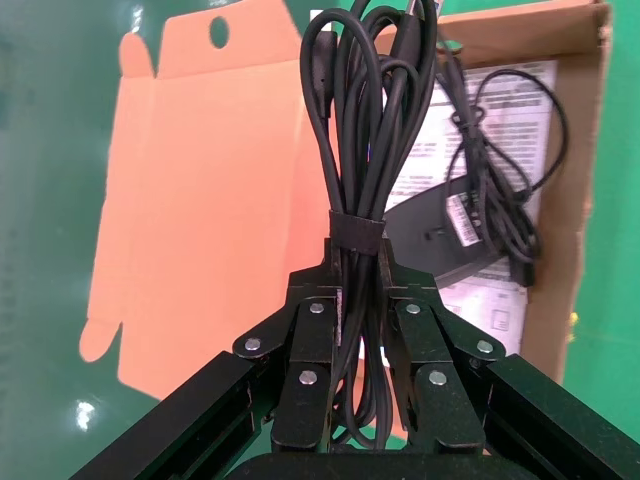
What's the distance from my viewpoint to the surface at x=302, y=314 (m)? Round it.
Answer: 0.12 m
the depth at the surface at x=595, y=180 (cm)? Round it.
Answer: 22 cm
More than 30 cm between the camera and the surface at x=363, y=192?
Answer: no
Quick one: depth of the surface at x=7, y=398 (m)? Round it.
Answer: 0.61 m
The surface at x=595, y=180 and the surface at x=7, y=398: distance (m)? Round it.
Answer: 0.73 m
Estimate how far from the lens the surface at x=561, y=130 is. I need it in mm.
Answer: 228 mm
